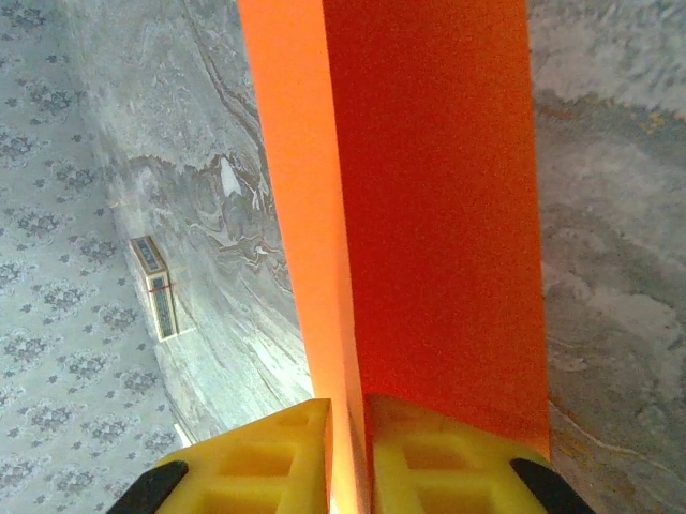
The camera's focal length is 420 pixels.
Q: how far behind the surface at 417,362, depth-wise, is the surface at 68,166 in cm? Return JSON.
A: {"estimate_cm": 52.3}
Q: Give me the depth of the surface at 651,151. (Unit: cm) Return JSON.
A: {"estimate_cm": 5.7}
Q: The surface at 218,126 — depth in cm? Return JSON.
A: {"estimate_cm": 18.4}
